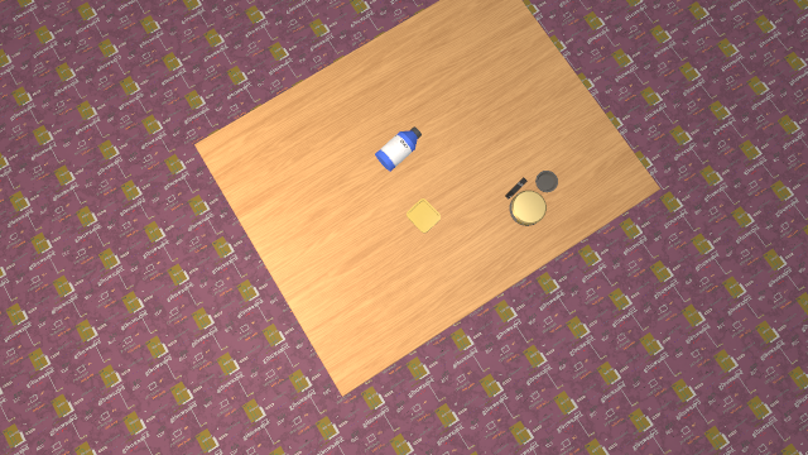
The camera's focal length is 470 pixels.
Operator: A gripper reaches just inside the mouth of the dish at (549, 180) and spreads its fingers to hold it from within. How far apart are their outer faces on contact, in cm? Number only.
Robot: 4.8
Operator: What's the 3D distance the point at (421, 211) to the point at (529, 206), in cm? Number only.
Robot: 26.5
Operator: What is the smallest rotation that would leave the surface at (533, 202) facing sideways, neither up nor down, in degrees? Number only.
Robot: 90
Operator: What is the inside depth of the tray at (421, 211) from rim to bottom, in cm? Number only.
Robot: 0.8
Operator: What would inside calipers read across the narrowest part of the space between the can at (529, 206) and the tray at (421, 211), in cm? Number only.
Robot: 17.2
